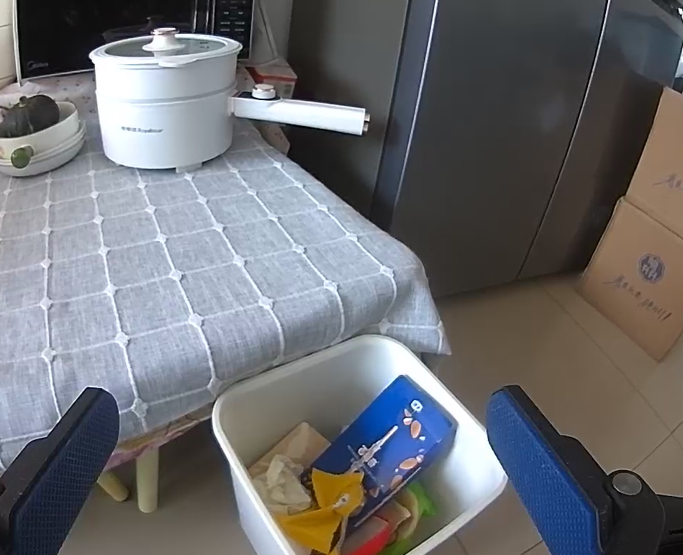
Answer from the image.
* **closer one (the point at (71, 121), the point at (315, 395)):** The point at (315, 395).
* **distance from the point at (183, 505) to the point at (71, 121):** 60.0 centimetres.
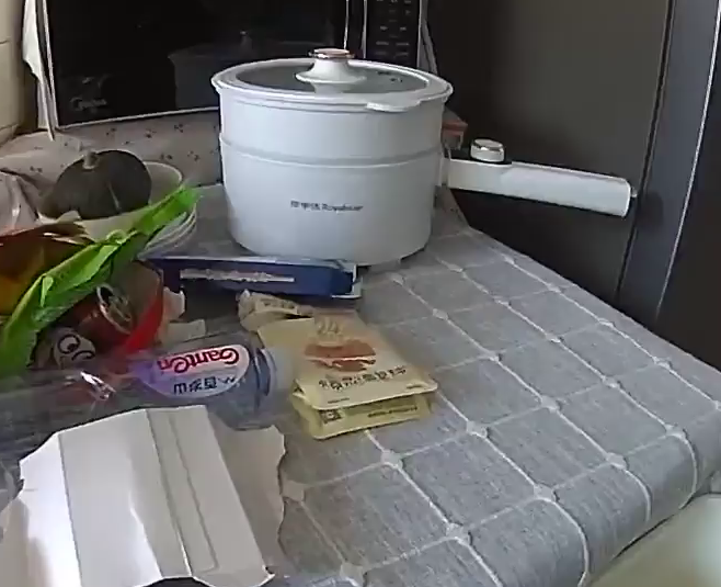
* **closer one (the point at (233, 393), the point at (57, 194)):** The point at (233, 393).
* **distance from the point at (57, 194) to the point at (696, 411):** 60.6 centimetres.
